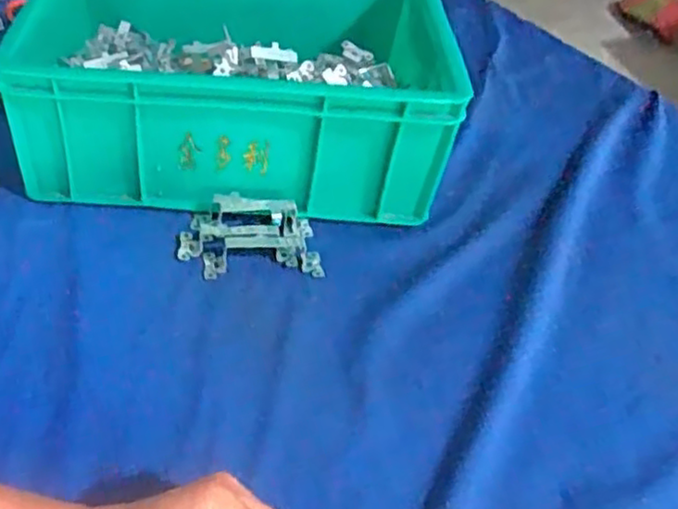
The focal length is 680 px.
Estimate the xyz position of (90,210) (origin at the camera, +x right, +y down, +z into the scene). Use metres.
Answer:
(-0.239, -0.042, 0.618)

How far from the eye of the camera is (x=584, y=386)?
558 millimetres

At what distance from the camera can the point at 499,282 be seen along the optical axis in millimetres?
633

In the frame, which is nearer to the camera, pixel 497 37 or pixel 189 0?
pixel 189 0

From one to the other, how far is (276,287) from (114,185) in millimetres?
185

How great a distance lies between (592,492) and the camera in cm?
48.7

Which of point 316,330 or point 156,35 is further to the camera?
point 156,35

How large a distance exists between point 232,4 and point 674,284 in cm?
53.5

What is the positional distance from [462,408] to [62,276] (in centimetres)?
34.4

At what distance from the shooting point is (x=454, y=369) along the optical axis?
0.553 m

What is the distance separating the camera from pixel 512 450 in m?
0.499

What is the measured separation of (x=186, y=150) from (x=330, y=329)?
0.206 meters

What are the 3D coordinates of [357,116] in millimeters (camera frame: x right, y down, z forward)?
(12, -117, 583)

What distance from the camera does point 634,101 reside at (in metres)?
0.907

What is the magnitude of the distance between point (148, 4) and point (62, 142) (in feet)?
0.752

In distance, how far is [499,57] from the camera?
37.77 inches

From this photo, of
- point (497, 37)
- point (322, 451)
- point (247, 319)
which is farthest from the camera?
point (497, 37)

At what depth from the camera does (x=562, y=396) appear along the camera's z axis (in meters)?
0.543

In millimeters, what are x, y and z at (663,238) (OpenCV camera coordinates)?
(313, -15, 729)

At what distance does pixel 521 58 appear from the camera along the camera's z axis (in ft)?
3.161

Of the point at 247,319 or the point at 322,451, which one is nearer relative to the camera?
the point at 322,451

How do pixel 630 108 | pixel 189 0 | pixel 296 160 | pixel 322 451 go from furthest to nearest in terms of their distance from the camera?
1. pixel 630 108
2. pixel 189 0
3. pixel 296 160
4. pixel 322 451

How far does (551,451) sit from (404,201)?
26.0 cm
